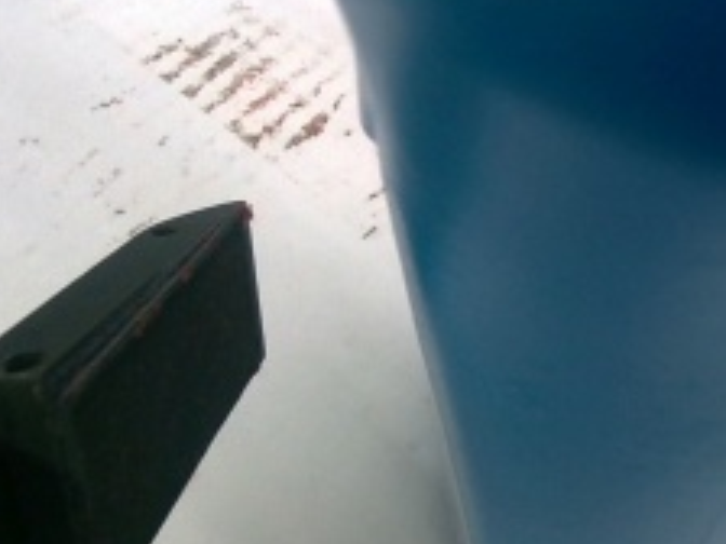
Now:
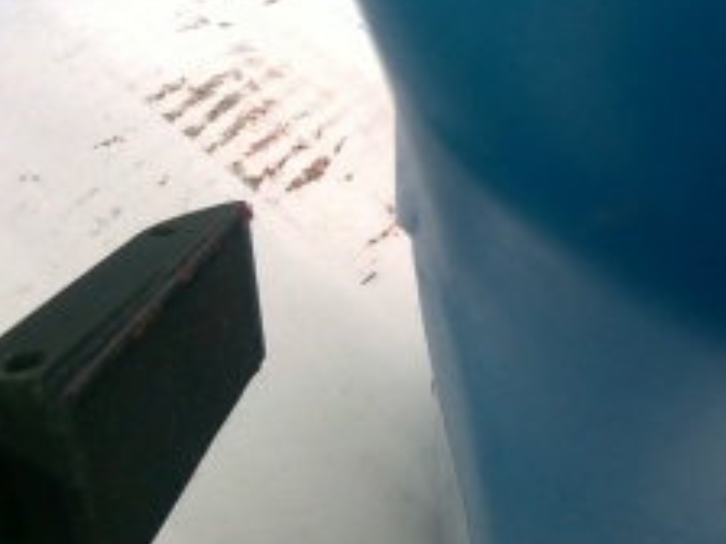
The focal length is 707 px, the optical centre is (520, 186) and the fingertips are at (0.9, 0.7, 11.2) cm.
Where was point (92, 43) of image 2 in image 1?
[87, 6]
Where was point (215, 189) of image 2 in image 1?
[215, 147]
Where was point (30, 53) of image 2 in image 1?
[25, 17]
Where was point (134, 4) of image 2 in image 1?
out of view
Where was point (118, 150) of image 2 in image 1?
[116, 111]
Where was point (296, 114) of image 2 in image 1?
[294, 72]
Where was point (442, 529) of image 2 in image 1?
[446, 474]
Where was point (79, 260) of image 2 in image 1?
[81, 220]
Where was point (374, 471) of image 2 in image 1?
[377, 420]
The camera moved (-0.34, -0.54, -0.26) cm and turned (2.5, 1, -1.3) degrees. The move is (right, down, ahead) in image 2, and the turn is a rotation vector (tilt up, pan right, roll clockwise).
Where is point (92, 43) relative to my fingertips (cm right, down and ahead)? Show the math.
In image 1: (87, 6)
Lens distortion: small
Without the rotation = (87, 6) rotated by (-2.5, -1, 1.3) degrees = (78, 27)
Shift in y = 27 - 43 = -16 px
Pixels from centre = 27 - 186 = -159 px
Depth = (focal length * move down - pixels from centre * move ahead) / shift = (707 * (-0.54) - (-159) * (-0.26)) / (-16) = (-381.78 - 41.34) / (-16) = -423.12 / (-16) = 26.4 cm
Right of the camera ~ -16.2 cm
Down from the camera ~ -5.4 cm
From the fingertips = (right, down, depth) - fingertips = (-16.2, -5.4, 26.4) - (0.9, 0.7, 11.2) = (-17.1, -6.1, 15.2) cm
Between the fingers? no
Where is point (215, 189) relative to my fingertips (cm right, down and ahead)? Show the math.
In image 1: (215, 147)
Lens distortion: small
Without the rotation = (215, 147) rotated by (-2.5, -1, 1.3) degrees = (201, 171)
Shift in y = 171 - 189 = -18 px
Pixels from centre = 171 - 186 = -15 px
Depth = (focal length * move down - pixels from centre * move ahead) / shift = (707 * (-0.54) - (-15) * (-0.26)) / (-18) = (-381.78 - 3.9) / (-18) = -385.68 / (-18) = 21.4 cm
Right of the camera = (x - centre x) * depth / focal length = (215 - 520) * 21.4 / 707 = -9.2 cm
Down from the camera = (y - centre y) * depth / focal length = (189 - 186) * 21.4 / 707 = 0.1 cm
From the fingertips = (right, down, depth) - fingertips = (-9.2, 0.1, 21.4) - (0.9, 0.7, 11.2) = (-10.1, -0.6, 10.2) cm
Between the fingers? no
